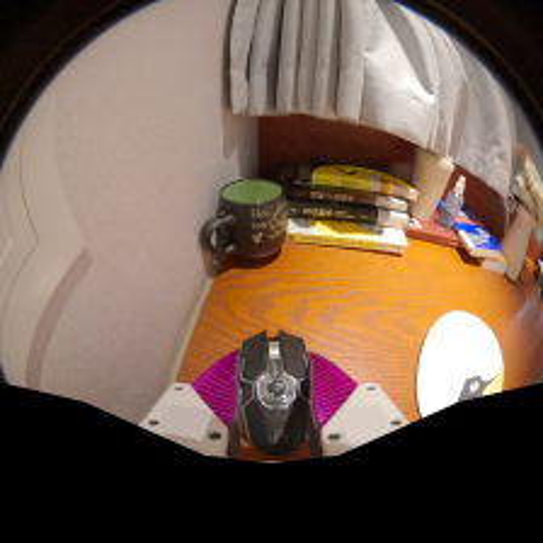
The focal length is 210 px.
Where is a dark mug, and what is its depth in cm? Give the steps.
Location: (250, 221)
Edge pixels: (216, 215), (283, 221)
Span in pixels = sqrt((283 - 216)^2 + (221 - 215)^2) = 67 px
True span: about 8.2 cm
Distance from the camera = focal length * true span / span in pixels = 210 * 8.2 / 67 = 25.7 cm
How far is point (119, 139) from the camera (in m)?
0.08
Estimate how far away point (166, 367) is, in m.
0.17
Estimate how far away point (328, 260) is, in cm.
30.8
